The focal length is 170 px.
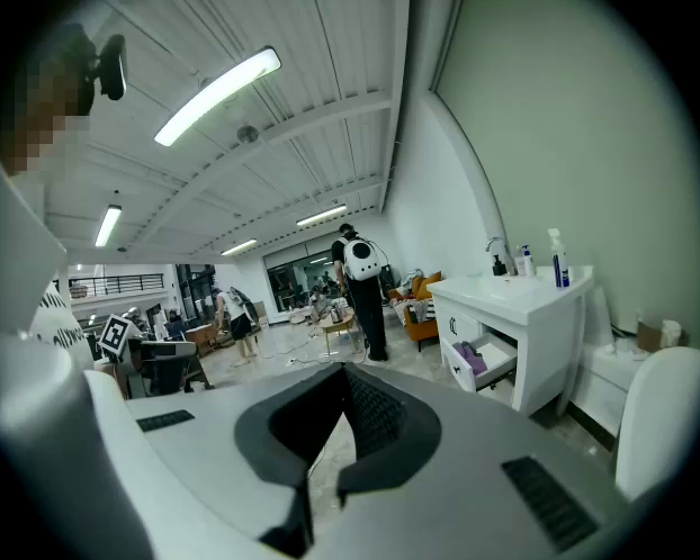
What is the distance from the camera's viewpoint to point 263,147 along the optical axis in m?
1.49

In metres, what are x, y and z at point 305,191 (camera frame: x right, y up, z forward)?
(-0.883, 1.770, 3.125)

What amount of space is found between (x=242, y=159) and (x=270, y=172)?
76.3 cm

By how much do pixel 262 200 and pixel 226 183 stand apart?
0.88 meters

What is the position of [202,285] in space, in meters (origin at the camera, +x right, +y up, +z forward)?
(-4.486, -0.148, 4.192)

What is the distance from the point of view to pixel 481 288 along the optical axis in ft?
2.69

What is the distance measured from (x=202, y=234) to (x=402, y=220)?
439.3cm

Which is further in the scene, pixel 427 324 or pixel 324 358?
pixel 324 358

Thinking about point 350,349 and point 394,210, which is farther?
point 394,210

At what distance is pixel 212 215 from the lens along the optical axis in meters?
2.59

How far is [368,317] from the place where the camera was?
1778mm

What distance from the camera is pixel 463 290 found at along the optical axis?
886 mm

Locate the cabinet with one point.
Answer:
(519, 310)

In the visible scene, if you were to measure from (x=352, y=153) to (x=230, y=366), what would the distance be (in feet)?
13.84

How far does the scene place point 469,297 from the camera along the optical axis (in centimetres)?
73.9

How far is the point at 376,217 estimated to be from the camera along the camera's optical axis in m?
4.63

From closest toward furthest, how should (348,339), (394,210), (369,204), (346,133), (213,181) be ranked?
1. (213,181)
2. (346,133)
3. (348,339)
4. (394,210)
5. (369,204)

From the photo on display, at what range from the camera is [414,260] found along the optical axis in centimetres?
320.7
